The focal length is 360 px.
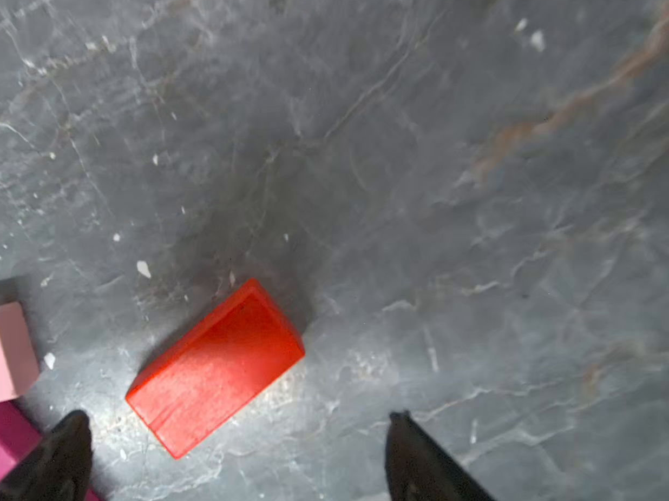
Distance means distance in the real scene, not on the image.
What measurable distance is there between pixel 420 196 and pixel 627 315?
86 mm

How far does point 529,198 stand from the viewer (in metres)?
0.150

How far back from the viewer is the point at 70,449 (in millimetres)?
73

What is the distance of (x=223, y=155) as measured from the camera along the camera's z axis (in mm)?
122

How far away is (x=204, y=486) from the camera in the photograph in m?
0.142

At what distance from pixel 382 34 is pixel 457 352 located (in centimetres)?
11.0

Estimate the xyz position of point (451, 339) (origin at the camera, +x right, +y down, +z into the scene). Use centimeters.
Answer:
(4.0, 3.0, 15.2)

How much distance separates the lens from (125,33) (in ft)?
0.351

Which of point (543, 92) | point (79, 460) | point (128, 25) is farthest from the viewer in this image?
point (543, 92)

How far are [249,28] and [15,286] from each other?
0.123m

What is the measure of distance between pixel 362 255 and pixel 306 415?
0.200 ft

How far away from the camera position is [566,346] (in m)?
0.162

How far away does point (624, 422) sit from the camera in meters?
0.172

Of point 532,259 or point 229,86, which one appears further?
point 532,259

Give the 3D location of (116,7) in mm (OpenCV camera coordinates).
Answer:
(-73, -77, 105)

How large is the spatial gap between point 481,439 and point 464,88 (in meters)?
0.122

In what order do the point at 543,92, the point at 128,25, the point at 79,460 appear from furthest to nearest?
the point at 543,92, the point at 128,25, the point at 79,460

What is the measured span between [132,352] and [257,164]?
0.082 m

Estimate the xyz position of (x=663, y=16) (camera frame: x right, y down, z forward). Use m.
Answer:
(0.107, -0.075, 0.149)

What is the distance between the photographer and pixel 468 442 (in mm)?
161

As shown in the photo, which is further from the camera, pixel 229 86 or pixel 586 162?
pixel 586 162

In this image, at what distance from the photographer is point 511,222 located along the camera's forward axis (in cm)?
15.0

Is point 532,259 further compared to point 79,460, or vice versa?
point 532,259
